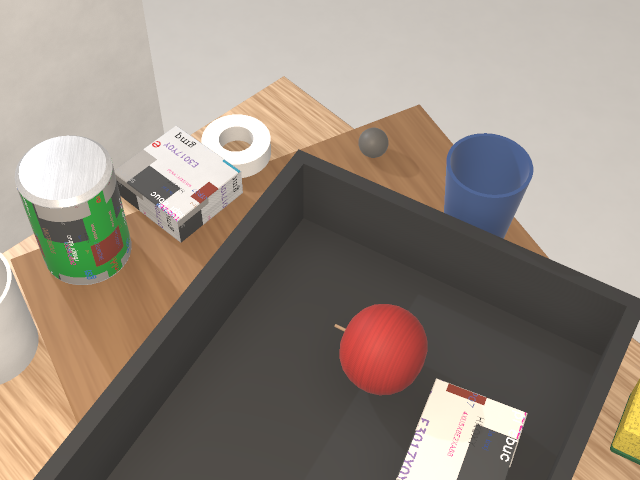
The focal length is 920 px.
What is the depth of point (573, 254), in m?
1.794
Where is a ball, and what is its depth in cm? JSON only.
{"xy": [373, 142], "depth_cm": 84.3}
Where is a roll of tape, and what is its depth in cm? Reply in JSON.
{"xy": [240, 132], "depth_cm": 86.5}
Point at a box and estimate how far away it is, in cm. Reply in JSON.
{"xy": [178, 183], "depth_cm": 80.0}
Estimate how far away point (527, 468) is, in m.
0.676
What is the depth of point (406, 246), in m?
0.766
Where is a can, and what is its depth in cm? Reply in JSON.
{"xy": [74, 209], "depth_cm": 69.0}
